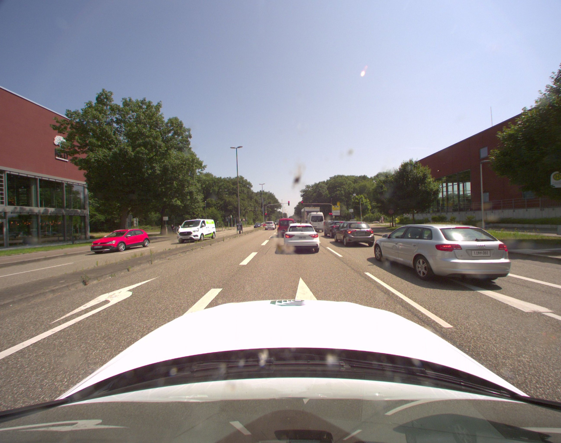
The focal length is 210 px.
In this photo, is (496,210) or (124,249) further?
(496,210)

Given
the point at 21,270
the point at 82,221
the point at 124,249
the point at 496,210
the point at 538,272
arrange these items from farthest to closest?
the point at 82,221 → the point at 496,210 → the point at 124,249 → the point at 21,270 → the point at 538,272

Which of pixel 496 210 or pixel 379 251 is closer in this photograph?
pixel 379 251

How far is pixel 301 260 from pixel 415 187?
2170 centimetres

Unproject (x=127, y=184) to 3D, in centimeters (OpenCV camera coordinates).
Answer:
(-1789, -406, 2398)

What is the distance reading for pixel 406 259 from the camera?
20.2 feet

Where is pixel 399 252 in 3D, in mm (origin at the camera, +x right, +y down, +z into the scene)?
(3517, 968, 6398)

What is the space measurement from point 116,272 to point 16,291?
1.85 metres

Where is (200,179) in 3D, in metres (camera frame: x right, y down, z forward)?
(-17.18, -8.23, 42.99)

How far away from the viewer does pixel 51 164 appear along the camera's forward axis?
2261 cm

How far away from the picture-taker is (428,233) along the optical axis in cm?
551

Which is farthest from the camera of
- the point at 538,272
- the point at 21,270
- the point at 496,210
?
the point at 496,210

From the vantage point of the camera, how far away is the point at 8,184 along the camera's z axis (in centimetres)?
1895

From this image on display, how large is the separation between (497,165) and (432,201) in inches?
495

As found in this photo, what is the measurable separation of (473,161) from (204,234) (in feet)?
118

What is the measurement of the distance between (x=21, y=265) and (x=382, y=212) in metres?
35.2

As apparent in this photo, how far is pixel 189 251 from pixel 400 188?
23382mm

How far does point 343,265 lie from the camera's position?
23.1 ft

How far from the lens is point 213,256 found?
931 cm

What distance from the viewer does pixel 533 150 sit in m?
10.3

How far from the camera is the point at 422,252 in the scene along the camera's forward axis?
209 inches

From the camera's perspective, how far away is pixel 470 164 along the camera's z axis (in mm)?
29339

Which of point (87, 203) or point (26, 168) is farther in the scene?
point (87, 203)
